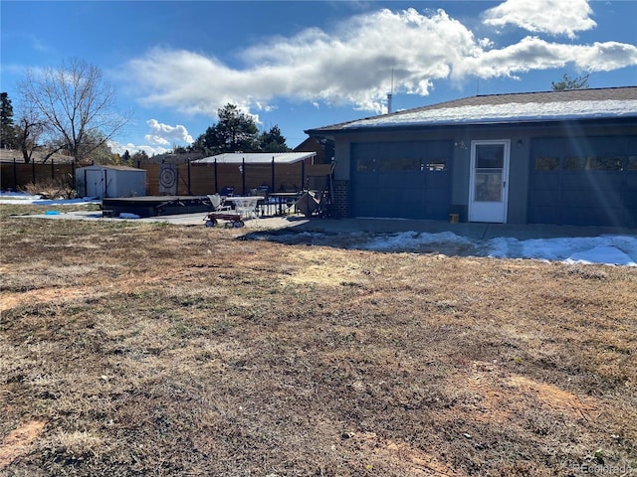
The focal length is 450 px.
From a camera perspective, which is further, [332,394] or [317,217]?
[317,217]

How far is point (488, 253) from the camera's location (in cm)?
764

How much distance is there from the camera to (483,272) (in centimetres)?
612

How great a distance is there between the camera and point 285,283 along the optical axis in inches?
218

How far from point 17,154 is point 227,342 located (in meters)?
54.5

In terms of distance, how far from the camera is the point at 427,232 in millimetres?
10211

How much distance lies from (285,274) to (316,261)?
1012 millimetres

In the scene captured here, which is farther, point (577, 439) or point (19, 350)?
point (19, 350)

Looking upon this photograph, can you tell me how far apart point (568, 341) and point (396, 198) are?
9.60 m

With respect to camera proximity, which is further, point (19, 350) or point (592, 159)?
point (592, 159)

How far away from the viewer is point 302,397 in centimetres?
275

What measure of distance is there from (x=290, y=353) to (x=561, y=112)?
1032 centimetres

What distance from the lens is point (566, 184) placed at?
11.2 m

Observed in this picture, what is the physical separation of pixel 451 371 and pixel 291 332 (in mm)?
1371

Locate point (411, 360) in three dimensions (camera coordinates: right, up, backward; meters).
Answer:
(0.67, -0.88, -3.26)

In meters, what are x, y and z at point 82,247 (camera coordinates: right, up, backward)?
(-4.39, -0.18, -8.38)

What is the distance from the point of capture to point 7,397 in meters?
2.76

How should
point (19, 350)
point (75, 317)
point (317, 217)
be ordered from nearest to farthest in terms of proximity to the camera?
point (19, 350) < point (75, 317) < point (317, 217)

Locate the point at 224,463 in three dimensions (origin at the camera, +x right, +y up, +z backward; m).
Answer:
(-0.45, -1.07, -2.14)

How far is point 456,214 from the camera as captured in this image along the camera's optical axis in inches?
476

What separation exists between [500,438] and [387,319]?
1.90 m

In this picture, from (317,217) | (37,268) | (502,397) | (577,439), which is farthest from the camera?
(317,217)

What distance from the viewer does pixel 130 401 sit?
2.69 meters
